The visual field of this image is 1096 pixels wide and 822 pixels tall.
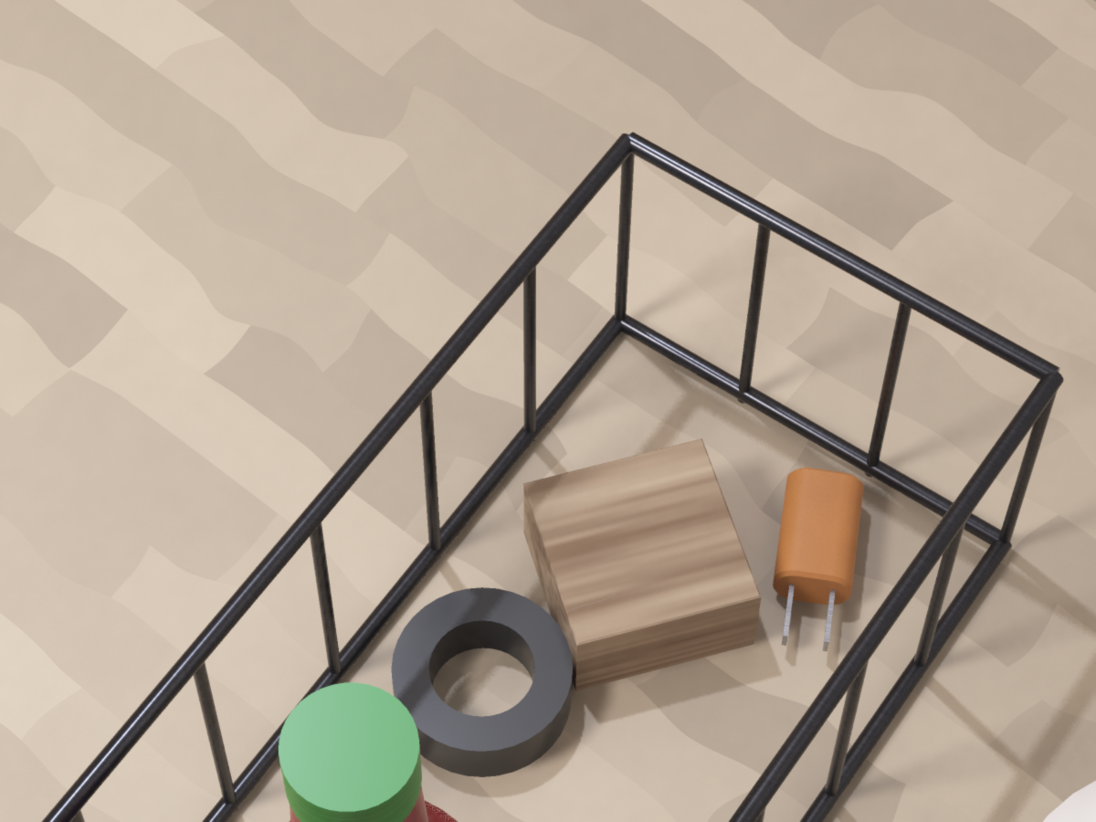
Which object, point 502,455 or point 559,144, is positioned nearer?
point 502,455

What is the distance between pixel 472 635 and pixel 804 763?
0.355ft

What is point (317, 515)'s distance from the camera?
0.761 meters

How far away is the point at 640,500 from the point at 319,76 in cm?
22.1

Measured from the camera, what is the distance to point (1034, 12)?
0.989m

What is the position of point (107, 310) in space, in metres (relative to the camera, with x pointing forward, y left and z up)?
(0.921, 0.147, 0.033)

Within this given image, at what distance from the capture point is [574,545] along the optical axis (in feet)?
2.751

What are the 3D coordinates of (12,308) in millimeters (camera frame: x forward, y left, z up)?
(921, 179, 34)

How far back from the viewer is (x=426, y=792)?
0.832 meters

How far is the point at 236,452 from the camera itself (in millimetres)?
893

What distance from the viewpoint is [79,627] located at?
2.822 feet

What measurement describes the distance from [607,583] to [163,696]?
0.158 meters

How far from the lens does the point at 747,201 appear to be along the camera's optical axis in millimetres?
815

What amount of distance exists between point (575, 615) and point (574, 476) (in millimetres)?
48

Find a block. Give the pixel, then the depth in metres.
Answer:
(640, 563), 0.835 metres

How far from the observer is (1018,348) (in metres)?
0.789

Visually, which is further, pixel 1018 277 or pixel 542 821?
pixel 1018 277

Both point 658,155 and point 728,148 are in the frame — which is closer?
point 658,155
